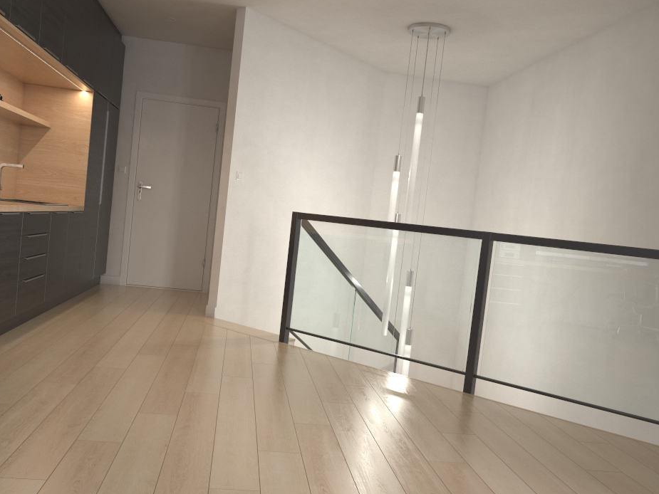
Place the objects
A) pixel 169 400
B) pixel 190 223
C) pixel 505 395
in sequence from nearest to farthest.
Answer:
pixel 169 400 < pixel 505 395 < pixel 190 223

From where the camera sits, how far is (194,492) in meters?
2.14

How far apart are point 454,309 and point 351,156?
3.25 m

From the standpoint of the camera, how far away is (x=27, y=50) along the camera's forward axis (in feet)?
13.8

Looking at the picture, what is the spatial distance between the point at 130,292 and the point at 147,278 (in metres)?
0.51

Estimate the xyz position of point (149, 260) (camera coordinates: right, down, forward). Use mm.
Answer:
(-1996, 147, 6985)

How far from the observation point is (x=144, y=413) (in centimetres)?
287

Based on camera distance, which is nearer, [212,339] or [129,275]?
[212,339]

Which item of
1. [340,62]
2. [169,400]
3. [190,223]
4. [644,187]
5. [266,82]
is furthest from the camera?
[190,223]

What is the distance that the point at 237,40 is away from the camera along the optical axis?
17.9ft

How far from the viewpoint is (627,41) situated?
4.73 m

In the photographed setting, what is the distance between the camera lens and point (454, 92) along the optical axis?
24.1 feet

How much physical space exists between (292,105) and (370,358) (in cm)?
250

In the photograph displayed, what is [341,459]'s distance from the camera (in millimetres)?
2583

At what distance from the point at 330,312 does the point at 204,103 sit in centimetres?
344

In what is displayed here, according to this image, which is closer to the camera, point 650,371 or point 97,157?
point 650,371

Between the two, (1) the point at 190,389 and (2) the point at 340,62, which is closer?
(1) the point at 190,389

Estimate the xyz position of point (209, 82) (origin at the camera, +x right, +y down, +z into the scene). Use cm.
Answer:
(-133, -181, 696)

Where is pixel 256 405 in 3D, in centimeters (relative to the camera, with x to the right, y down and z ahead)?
(-37, 80, 317)

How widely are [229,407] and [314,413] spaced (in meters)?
0.42

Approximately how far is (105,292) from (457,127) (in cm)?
430

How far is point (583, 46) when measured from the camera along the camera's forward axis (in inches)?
211

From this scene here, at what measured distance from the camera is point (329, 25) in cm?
569
